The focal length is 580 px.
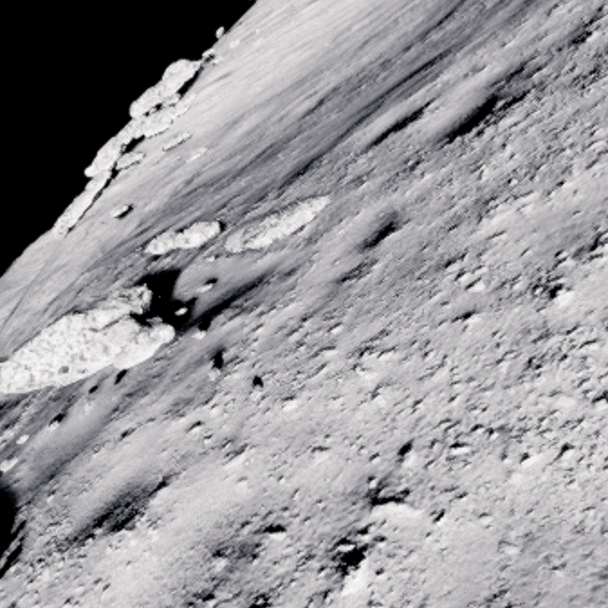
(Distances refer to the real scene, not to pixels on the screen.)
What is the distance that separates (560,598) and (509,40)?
5.04 metres

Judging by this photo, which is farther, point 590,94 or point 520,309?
point 590,94

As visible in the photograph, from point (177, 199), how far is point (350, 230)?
21.6ft

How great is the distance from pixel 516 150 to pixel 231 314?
209cm

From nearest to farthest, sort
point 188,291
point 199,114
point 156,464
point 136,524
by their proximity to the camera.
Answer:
1. point 136,524
2. point 156,464
3. point 188,291
4. point 199,114

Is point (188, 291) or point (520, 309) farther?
point (188, 291)

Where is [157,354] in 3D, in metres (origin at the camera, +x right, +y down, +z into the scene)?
(-1.17, 0.40, 4.43)

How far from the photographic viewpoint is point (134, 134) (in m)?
18.7

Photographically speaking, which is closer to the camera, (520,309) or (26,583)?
(520,309)

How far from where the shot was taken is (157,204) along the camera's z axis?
1204cm

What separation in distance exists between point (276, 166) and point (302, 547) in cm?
611

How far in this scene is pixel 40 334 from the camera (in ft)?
13.3

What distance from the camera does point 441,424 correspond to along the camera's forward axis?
2209 millimetres

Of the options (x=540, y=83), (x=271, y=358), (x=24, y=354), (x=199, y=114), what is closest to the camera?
(x=271, y=358)

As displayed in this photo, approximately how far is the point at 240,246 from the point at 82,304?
144 centimetres

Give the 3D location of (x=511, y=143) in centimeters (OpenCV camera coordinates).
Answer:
(123, -98, 380)

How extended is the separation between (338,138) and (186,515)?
16.3 feet

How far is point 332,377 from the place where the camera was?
2818mm

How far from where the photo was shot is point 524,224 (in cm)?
297

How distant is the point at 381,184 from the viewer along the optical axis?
179 inches

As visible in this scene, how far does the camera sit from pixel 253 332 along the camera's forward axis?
3740mm

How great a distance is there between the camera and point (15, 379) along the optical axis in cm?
393

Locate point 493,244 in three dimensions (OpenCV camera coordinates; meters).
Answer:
(0.89, -0.28, 2.98)
